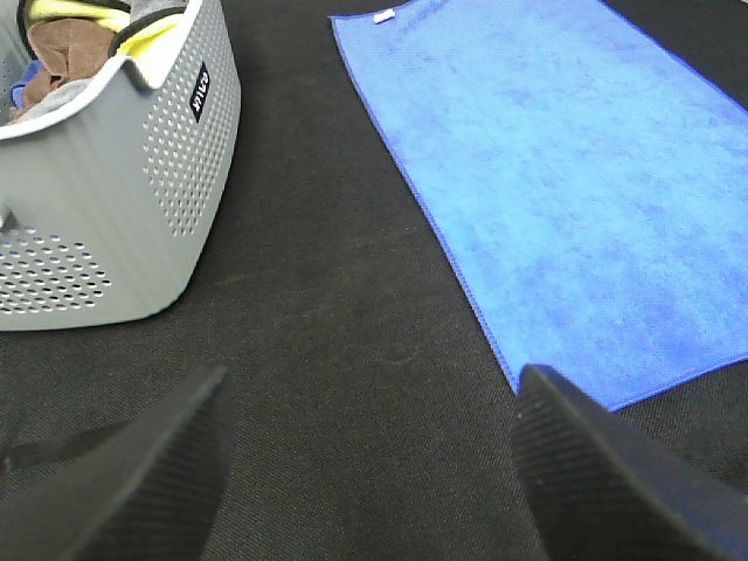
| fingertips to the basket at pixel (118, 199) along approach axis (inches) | 9.7 |
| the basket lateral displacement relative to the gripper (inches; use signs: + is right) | -6.0 |
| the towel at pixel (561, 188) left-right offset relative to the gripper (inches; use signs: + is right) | 6.8 |
